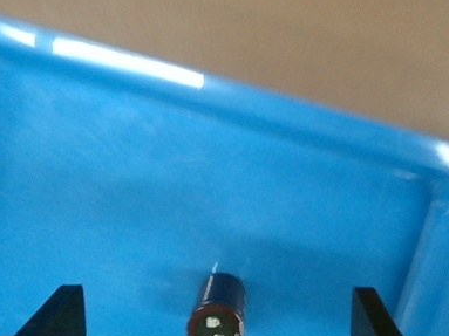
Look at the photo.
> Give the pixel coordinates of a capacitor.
(217, 317)
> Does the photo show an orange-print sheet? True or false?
false
